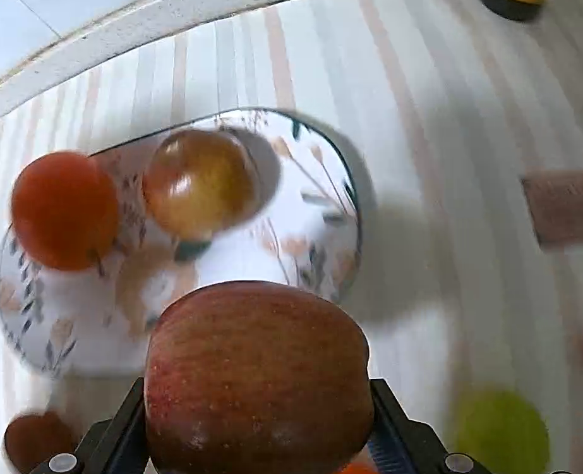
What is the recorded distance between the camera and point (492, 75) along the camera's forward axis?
0.805 ft

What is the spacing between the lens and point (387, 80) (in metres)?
0.258

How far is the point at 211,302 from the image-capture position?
3.69 inches

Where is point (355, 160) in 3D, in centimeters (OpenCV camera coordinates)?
(4.1, -4.9, 24.4)

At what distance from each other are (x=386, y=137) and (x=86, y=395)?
0.272 m

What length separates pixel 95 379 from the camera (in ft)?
0.771

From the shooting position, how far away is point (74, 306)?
0.809ft

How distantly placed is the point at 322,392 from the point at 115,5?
360 millimetres

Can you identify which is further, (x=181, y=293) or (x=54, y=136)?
(x=54, y=136)

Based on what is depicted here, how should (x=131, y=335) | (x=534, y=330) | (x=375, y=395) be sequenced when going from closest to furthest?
(x=375, y=395), (x=534, y=330), (x=131, y=335)

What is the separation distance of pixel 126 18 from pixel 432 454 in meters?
0.372

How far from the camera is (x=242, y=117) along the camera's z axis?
0.240m

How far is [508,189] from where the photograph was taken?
0.220 meters

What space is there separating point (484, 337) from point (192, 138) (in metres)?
0.195

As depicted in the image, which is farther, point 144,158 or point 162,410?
point 144,158

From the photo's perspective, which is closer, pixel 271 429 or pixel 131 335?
pixel 271 429

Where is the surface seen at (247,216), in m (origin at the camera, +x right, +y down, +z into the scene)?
(-0.024, -0.012, 0.218)

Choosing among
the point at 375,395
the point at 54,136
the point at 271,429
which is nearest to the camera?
the point at 271,429

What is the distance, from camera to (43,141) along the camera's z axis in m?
0.317

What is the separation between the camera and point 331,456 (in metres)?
0.081

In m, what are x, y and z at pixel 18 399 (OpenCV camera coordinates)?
(-0.226, 0.128, 0.244)

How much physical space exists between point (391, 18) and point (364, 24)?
0.95 inches

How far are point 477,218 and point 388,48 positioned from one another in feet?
0.474
